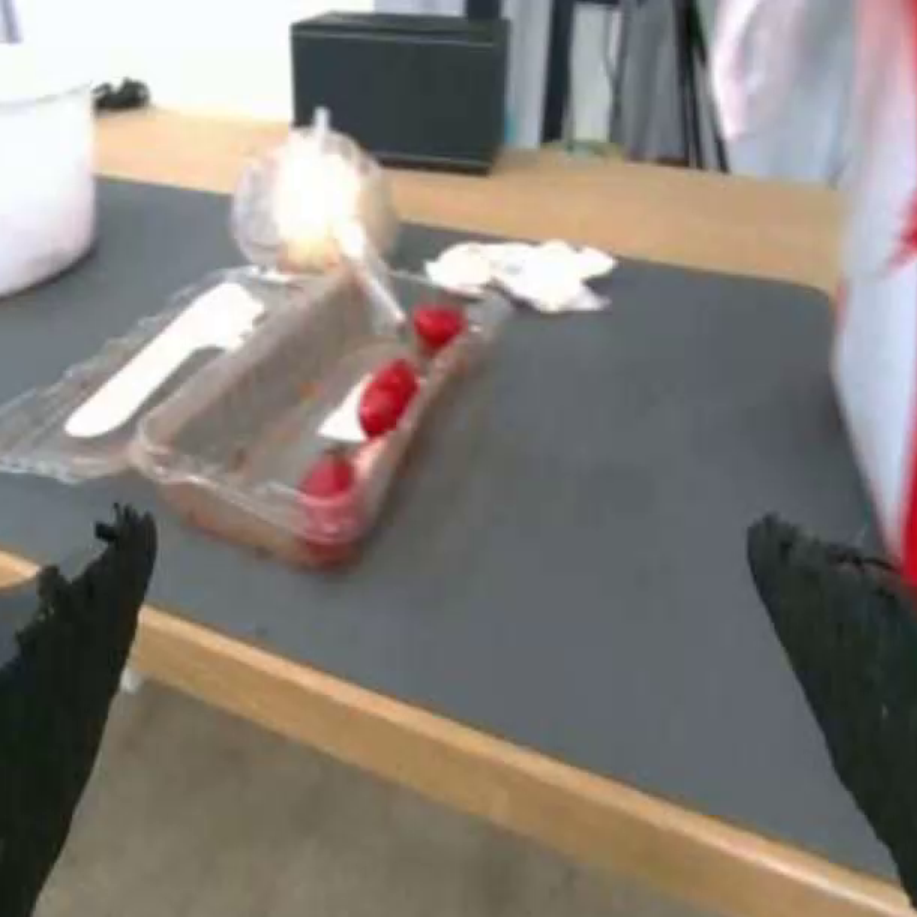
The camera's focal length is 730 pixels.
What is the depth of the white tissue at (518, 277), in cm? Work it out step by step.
Real size ≈ 11.3 cm
Opposite edges: (429, 277), (596, 277)
Size in pixels = 596 − 429 = 167 px
Distance = focal length × real size ÷ size in pixels = 730 × 11.3 ÷ 167 = 49.4 cm
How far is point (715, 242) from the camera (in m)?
0.586
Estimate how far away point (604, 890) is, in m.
1.096
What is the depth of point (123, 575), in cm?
10.8
